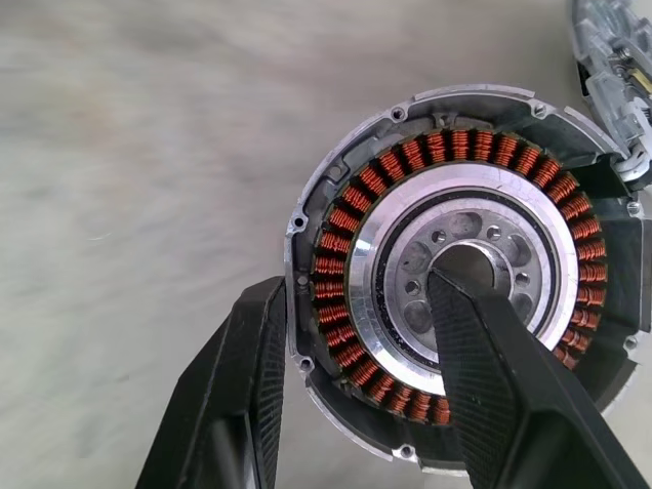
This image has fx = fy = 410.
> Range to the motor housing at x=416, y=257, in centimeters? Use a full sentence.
The camera is separated from the motor housing at x=416, y=257 by 9.7 centimeters.
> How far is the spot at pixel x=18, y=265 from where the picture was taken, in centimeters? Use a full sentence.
The spot at pixel x=18, y=265 appears at a camera distance of 11.8 centimeters.
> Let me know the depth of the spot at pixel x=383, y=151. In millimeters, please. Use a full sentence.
The camera is separated from the spot at pixel x=383, y=151 by 97 millimeters.
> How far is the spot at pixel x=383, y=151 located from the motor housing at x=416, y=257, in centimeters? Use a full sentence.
The actual distance between the spot at pixel x=383, y=151 and the motor housing at x=416, y=257 is close to 2.7 centimeters.
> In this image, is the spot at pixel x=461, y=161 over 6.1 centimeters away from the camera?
yes
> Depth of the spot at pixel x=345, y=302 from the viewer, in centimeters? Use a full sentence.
Measured from the camera, the spot at pixel x=345, y=302 is 9.6 centimeters away.
